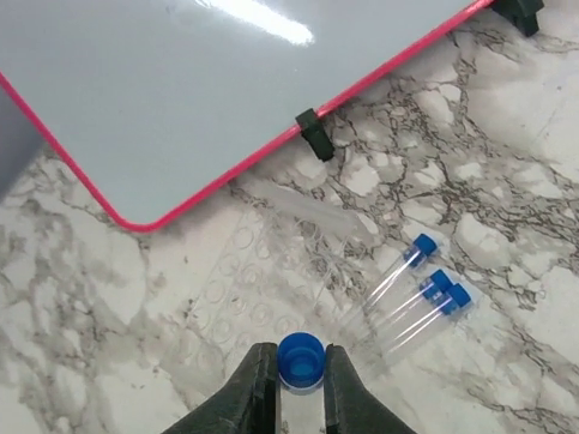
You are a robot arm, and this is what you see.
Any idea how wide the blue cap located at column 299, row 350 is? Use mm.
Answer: 12 millimetres.
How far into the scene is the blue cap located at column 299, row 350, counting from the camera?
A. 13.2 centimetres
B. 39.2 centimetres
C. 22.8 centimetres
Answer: A.
